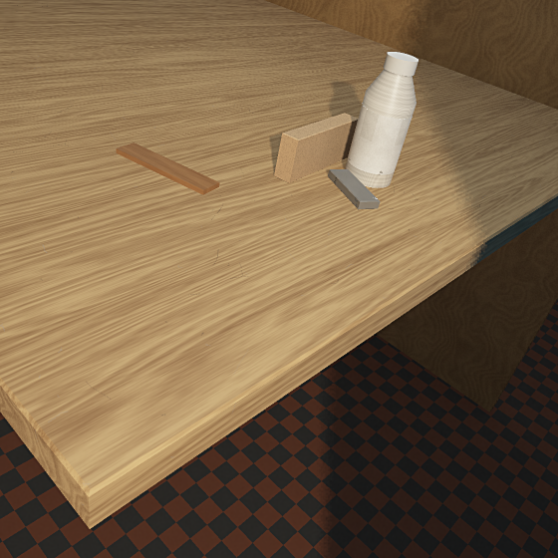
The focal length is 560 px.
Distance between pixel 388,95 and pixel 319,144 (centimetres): 8.0
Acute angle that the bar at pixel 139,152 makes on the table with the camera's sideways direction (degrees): 32
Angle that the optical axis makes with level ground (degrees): 35
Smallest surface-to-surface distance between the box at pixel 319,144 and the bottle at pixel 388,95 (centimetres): 1.3
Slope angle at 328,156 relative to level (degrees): 90
